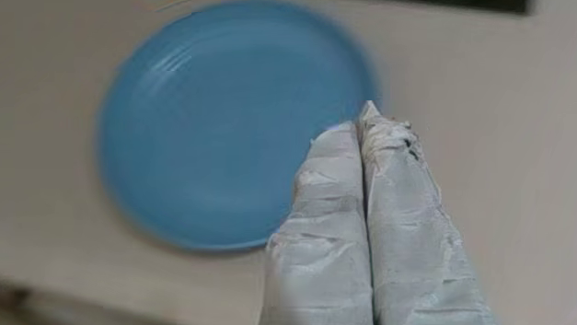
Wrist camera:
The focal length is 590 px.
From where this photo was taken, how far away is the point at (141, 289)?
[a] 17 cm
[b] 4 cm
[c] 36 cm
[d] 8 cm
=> c
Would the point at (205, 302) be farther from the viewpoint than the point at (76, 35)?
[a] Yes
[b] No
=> b
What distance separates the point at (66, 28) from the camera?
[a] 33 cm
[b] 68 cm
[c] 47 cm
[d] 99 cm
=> c
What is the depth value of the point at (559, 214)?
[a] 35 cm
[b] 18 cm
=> a
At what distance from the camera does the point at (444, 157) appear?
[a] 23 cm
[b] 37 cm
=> b
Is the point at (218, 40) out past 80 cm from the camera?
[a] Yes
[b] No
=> b
